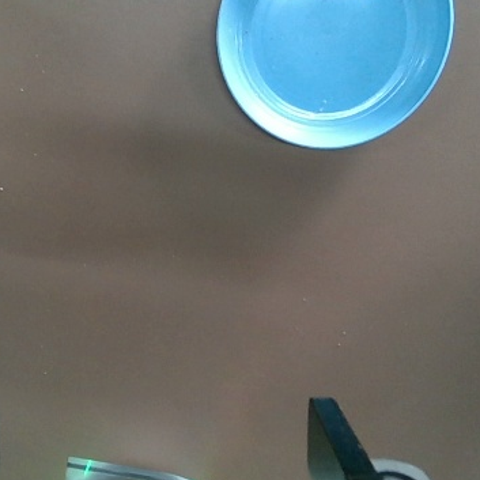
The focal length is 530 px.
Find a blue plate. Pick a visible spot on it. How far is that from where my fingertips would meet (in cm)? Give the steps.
Where the fingertips would meet: pixel (155, 408), depth ≈ 16.4 cm
Blue plate: pixel (336, 21), depth ≈ 46.2 cm
Ahead = object depth − fingertip depth = 46.2 − 16.4 = 29.8 cm
Right of the fingertips ≈ 14.1 cm
Down from the fingertips ≈ -22.8 cm
Distance = √(ahead² + right² + down²) = √(29.8² + 14.1² + (-22.8)²) = 40.1 cm
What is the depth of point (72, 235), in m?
0.552
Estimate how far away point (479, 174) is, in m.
0.506
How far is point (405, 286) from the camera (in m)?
0.550
